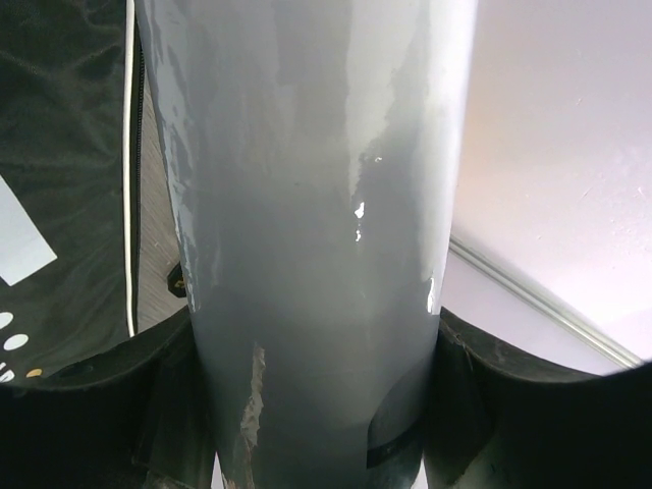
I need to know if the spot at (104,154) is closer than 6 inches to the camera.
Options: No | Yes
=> No
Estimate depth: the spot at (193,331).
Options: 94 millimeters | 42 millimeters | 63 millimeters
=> 94 millimeters
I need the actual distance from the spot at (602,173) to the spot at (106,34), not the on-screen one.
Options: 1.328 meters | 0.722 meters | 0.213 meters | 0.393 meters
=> 0.722 meters
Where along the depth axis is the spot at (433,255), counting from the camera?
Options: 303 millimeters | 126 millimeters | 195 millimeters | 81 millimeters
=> 81 millimeters
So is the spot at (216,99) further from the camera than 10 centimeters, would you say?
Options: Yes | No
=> No
